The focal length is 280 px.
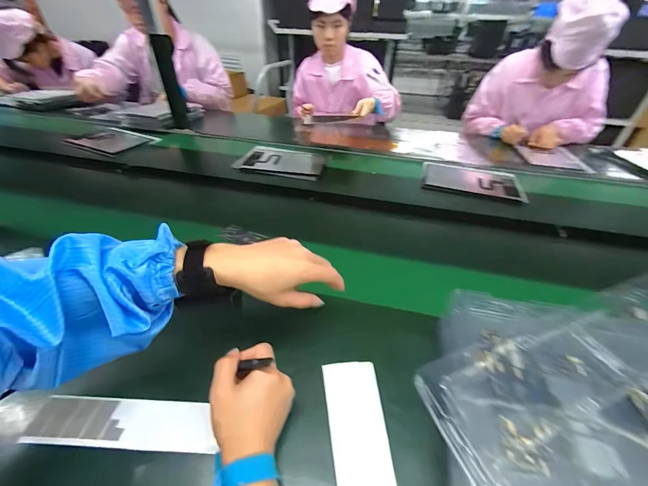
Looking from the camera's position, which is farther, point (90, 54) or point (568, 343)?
point (90, 54)

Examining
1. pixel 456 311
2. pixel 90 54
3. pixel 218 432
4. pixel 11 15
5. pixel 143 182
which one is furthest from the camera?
pixel 90 54

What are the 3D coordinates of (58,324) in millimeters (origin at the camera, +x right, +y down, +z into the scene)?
(-240, 74, 257)

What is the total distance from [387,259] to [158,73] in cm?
162.1

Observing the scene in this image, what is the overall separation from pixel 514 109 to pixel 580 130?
25.8cm

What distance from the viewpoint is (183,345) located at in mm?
430

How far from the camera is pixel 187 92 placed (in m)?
1.43

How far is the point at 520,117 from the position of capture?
1.21m

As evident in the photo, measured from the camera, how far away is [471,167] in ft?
2.95

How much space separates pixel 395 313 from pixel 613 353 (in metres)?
0.24

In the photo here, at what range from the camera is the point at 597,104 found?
1.09 meters

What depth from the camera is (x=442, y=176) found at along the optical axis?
0.85 metres

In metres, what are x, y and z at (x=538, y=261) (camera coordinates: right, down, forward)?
(0.522, 0.044, 0.693)

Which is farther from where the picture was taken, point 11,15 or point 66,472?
point 11,15

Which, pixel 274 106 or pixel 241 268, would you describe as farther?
pixel 274 106

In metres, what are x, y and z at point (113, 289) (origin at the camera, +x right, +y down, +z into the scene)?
(-0.193, 0.043, 0.261)

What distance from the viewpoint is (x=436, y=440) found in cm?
31.0

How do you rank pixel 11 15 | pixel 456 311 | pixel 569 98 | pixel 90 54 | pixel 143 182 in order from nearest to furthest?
pixel 456 311, pixel 143 182, pixel 569 98, pixel 11 15, pixel 90 54

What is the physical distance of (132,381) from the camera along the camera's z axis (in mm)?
399

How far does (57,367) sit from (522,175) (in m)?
1.11

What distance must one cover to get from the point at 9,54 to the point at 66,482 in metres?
2.20

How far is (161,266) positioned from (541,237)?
75.6cm

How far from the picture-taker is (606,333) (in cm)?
32.2
